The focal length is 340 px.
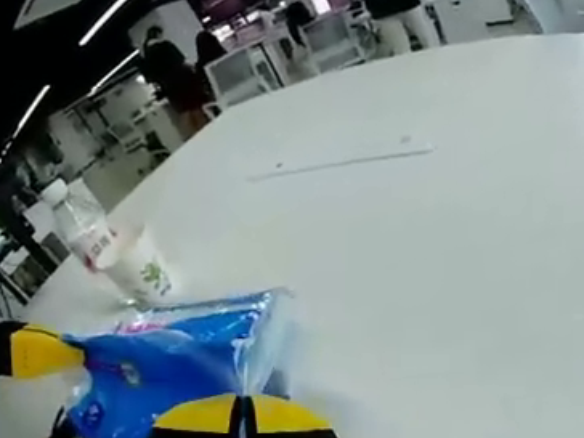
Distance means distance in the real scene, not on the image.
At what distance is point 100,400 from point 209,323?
3.36 inches

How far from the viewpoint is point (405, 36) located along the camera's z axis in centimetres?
231.7

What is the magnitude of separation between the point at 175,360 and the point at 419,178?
30.2 cm

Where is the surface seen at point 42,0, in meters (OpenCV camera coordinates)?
(-2.257, -2.227, 2.096)

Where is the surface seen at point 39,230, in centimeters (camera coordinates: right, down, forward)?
(-160.6, 4.2, 173.5)

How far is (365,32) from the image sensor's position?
110.41 inches

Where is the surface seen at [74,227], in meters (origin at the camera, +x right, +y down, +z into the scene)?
(-0.244, 0.005, 0.326)

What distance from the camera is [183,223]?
0.51m

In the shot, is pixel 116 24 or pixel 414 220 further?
pixel 116 24

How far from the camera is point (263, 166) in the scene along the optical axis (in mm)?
563

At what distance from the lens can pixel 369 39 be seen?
2828 millimetres

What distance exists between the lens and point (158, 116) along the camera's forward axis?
4.03 metres

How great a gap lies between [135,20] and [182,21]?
2.635ft

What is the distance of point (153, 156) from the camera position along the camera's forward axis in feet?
15.00

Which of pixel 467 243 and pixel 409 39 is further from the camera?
pixel 409 39

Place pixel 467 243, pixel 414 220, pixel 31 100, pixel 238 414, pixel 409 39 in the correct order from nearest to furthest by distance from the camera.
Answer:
1. pixel 238 414
2. pixel 467 243
3. pixel 414 220
4. pixel 409 39
5. pixel 31 100

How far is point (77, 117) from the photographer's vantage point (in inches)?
185.81

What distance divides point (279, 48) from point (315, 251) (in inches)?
149.93

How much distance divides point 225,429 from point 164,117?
446.5 centimetres

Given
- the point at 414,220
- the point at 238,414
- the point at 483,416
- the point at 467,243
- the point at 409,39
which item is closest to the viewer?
the point at 238,414

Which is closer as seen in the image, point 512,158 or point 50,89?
point 512,158

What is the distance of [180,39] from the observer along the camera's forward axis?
191.42 inches

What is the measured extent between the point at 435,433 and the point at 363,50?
2949mm
